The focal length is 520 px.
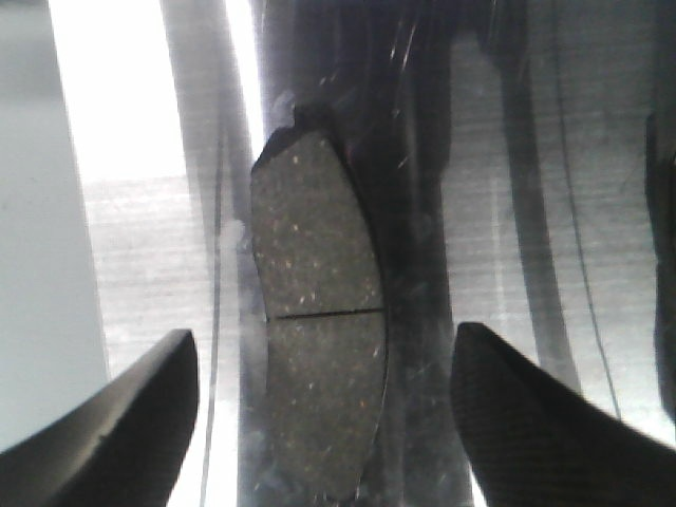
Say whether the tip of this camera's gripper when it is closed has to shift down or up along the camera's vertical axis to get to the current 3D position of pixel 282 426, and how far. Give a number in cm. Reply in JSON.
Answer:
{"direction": "down", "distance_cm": 2.8}

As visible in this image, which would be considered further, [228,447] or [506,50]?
[228,447]

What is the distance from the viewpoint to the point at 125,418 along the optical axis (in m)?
0.080

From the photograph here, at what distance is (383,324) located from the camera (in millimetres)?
148

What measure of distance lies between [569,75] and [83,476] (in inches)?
5.74

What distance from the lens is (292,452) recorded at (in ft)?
0.514

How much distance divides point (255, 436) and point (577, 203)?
0.122 m

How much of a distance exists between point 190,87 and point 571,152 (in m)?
0.112

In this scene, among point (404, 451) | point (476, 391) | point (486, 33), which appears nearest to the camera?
point (476, 391)

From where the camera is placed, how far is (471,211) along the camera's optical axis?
0.505ft

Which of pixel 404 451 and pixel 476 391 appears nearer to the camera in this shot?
pixel 476 391

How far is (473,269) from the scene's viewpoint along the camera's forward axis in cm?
15.6

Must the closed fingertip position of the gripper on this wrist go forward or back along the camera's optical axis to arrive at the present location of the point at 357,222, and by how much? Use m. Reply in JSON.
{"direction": "forward", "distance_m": 0.025}

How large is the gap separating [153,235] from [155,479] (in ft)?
0.281

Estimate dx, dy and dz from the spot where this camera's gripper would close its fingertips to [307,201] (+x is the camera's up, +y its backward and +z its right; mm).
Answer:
(38, -25, -5)

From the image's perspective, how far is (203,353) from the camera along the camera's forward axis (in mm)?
167

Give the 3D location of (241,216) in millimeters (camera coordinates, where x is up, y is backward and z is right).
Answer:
(4, -160, -26)

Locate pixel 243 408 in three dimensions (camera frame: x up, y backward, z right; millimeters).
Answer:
(-58, -168, -26)

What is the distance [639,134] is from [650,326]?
0.184 ft

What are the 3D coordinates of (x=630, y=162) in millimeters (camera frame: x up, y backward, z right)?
(19, -147, 86)

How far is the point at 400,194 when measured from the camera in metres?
0.155

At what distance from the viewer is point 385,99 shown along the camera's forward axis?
15.0 cm

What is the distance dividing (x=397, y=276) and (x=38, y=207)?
92.4cm

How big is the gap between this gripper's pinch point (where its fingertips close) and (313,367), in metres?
0.032

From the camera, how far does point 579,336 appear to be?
157mm

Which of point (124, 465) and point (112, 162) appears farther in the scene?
point (112, 162)

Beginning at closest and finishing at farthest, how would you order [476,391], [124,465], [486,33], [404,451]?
[124,465], [476,391], [486,33], [404,451]
